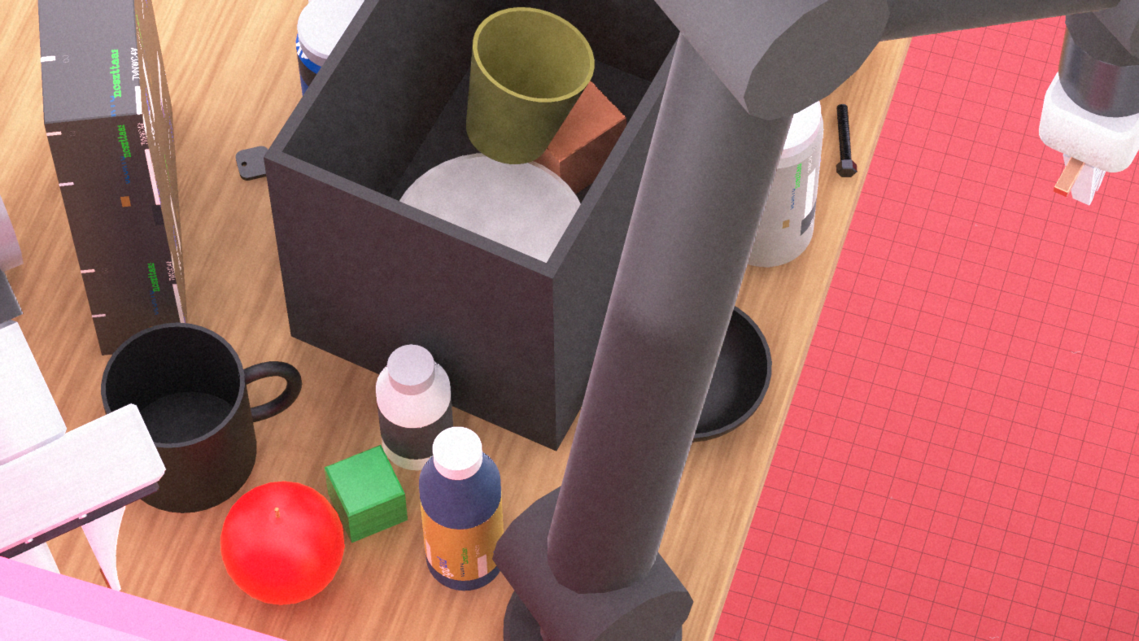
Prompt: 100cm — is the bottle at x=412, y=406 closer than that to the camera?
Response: no

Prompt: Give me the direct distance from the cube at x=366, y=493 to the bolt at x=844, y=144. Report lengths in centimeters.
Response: Around 43cm.

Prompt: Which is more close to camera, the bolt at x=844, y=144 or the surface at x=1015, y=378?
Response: The bolt at x=844, y=144 is nearer.

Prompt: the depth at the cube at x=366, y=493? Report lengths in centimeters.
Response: 221cm, roughly.

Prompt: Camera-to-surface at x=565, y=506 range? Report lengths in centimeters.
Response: About 203cm.

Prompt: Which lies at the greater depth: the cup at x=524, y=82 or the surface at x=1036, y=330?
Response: The surface at x=1036, y=330 is more distant.

